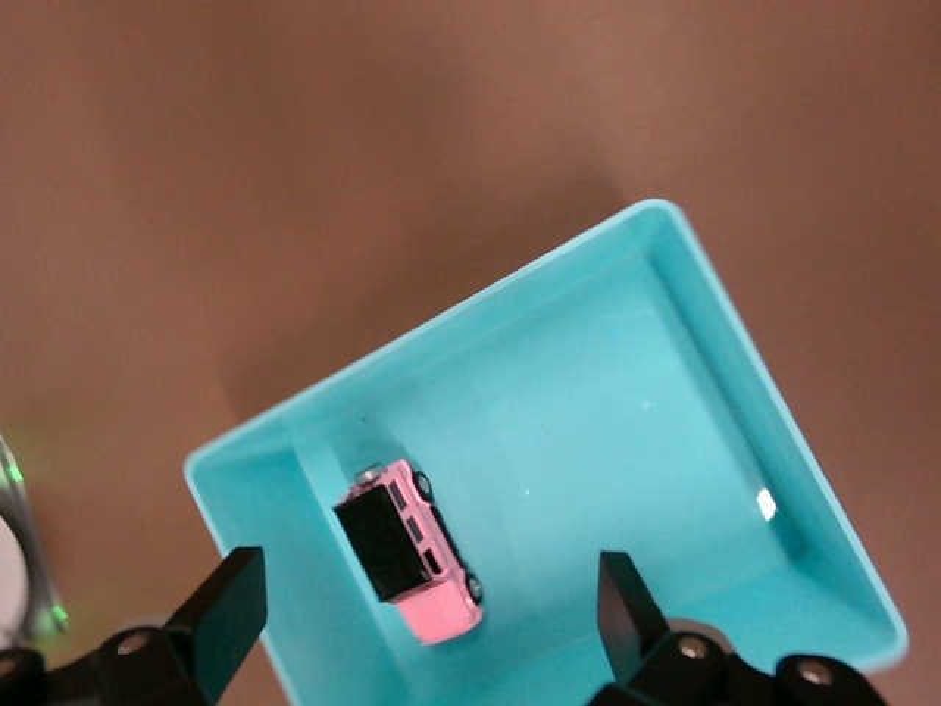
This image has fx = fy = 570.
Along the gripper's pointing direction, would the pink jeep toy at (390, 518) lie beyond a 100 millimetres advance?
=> yep
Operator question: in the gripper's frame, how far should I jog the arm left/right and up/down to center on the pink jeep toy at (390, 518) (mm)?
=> left 40; down 66
